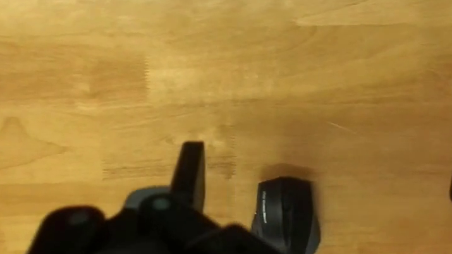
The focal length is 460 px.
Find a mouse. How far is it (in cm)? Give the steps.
Location: (284, 211)
Edges: (254, 213), (319, 224)
Apparent size = √((319 - 254)² + (224 - 213)²) = 66 px
True size ≈ 6.9 cm
Distance = focal length × true size / apparent size = 460 × 6.9 / 66 = 48.1 cm
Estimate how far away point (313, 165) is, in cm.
47.2
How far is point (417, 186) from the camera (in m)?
0.478
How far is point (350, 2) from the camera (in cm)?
43.1
